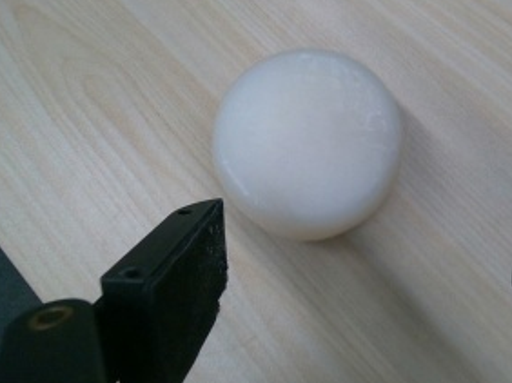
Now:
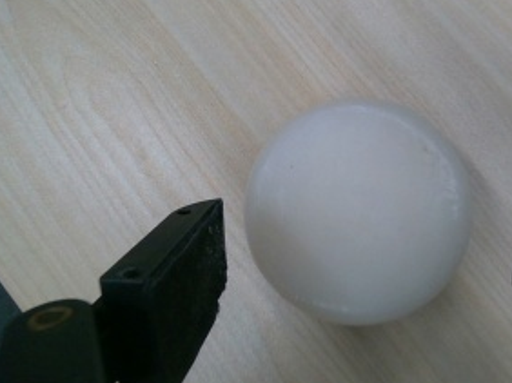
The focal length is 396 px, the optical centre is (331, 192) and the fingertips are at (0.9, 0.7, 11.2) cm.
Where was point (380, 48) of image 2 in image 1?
[325, 29]
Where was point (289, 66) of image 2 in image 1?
[251, 50]
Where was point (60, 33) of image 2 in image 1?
[60, 40]
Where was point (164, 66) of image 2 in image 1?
[147, 59]
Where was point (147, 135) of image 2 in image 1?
[135, 115]
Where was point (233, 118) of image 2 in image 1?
[206, 94]
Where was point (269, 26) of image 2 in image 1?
[233, 21]
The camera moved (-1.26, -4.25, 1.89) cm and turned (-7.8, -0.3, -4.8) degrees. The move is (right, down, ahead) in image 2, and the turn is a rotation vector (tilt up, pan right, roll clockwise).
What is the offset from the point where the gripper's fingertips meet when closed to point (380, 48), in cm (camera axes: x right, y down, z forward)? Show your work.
In image 1: (325, 29)
Lens distortion: small
With the camera's turn undone = (325, 29) rotated by (7.8, 0.3, 4.8) degrees = (344, -38)
Disparity in y = -38 - 48 = -86 px
Pixels from centre = -38 - 192 = -230 px
Depth = (focal length * move down - pixels from centre * move ahead) / disparity = (396 * (-4.25) - (-230) * 1.89) / (-86) = (-1683 - (-434.7)) / (-86) = -1248.3 / (-86) = 14.5 cm
Right of the camera = (x - centre x) * depth / focal length = (380 - 331) * 14.5 / 396 = 1.8 cm
Down from the camera = (y - centre y) * depth / focal length = (48 - 192) * 14.5 / 396 = -5.3 cm
Offset = (right, down, depth) - fingertips = (1.8, -5.3, 14.5) - (0.9, 0.7, 11.2) = (0.9, -6.0, 3.3) cm
Would the fingertips close on that exact spot? no
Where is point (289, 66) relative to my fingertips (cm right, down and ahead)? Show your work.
In image 1: (251, 50)
Lens distortion: small
With the camera's turn undone = (251, 50) rotated by (7.8, 0.3, 4.8) degrees = (263, -21)
Disparity in y = -21 - 66 = -87 px
Pixels from centre = -21 - 192 = -213 px
Depth = (focal length * move down - pixels from centre * move ahead) / disparity = (396 * (-4.25) - (-213) * 1.89) / (-87) = (-1683 - (-402.57)) / (-87) = -1280.43 / (-87) = 14.7 cm
Right of the camera = (x - centre x) * depth / focal length = (289 - 331) * 14.7 / 396 = -1.6 cm
Down from the camera = (y - centre y) * depth / focal length = (66 - 192) * 14.7 / 396 = -4.7 cm
Offset = (right, down, depth) - fingertips = (-1.6, -4.7, 14.7) - (0.9, 0.7, 11.2) = (-2.5, -5.4, 3.5) cm
Would the fingertips close on that exact spot? no
